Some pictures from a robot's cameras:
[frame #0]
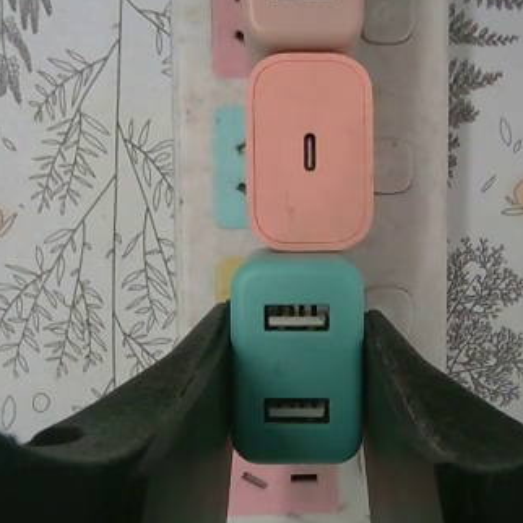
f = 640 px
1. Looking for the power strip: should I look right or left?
right
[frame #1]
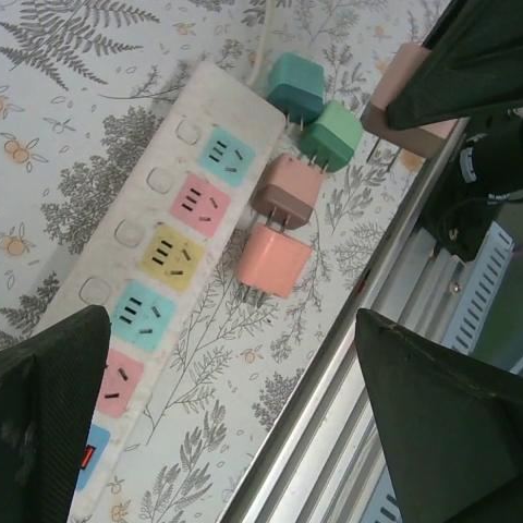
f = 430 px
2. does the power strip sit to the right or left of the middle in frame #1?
left
